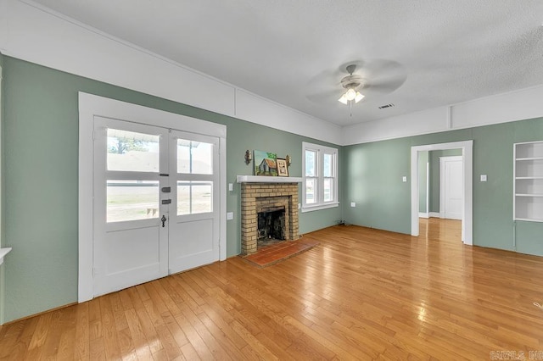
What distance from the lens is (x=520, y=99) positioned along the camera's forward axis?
383 centimetres

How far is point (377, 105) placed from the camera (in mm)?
4578

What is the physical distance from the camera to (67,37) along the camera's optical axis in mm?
2229

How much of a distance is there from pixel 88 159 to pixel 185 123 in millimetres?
1242

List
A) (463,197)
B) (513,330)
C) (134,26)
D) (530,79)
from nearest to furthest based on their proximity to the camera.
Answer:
(513,330) < (134,26) < (530,79) < (463,197)

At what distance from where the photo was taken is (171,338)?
1.78 meters

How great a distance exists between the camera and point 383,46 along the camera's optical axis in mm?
2547

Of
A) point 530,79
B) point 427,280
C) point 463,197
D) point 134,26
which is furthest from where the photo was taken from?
point 463,197

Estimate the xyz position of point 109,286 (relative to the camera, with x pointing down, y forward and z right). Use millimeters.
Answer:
(1247, 2453, -1907)

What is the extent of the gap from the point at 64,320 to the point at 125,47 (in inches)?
120

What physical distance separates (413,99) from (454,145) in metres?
1.44

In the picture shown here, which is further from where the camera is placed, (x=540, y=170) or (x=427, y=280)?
(x=540, y=170)

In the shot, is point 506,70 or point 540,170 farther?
point 540,170

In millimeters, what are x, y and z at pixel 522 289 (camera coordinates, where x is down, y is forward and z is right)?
(1343, 2561, 3088)

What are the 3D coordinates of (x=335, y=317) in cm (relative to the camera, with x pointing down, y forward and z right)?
(135, 205, 63)

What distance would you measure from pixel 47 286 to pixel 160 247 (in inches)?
42.0

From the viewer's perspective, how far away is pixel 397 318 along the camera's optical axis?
203 centimetres

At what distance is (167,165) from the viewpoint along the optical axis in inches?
114

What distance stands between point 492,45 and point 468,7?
3.26 feet

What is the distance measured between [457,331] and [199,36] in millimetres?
3972

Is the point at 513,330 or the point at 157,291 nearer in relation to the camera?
the point at 513,330

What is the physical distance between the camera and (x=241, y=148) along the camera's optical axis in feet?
12.6

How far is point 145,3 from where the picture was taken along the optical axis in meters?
2.01
